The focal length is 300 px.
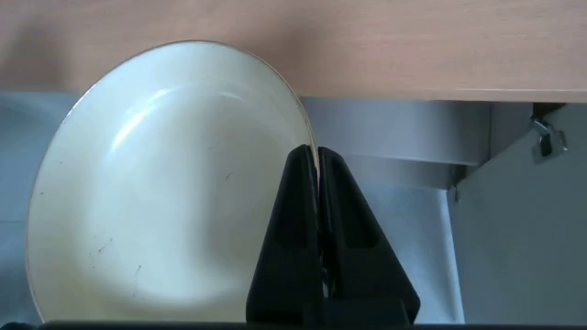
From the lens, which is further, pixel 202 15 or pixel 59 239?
pixel 202 15

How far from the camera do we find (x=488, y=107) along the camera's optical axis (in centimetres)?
53.5

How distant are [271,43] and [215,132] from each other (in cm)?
13.9

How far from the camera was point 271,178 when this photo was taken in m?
0.152

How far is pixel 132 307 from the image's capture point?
0.488ft

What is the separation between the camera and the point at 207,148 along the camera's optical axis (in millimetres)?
167

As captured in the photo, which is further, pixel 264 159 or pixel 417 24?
pixel 417 24

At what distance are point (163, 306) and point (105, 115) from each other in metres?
0.110

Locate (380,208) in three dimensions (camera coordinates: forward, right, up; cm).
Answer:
(93.5, 27.7, -13.8)

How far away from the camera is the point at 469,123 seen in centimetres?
53.6

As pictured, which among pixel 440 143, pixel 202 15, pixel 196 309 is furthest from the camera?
pixel 440 143

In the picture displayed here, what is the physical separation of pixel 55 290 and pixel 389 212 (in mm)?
891

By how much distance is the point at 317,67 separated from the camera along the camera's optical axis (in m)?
0.248

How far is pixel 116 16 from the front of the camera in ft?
1.134

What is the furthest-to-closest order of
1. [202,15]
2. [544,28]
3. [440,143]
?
[440,143], [202,15], [544,28]

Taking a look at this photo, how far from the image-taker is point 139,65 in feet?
0.535

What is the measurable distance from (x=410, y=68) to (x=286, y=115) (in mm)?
131

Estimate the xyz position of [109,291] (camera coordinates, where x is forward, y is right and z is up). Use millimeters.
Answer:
(151, -93, -65)

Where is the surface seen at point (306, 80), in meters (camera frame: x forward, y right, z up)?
(0.247, 0.012, 0.070)

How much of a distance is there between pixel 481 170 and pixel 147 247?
50.6 cm

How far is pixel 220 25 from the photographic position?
0.293 meters

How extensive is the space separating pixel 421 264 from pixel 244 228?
872 mm

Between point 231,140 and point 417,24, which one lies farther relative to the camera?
point 417,24
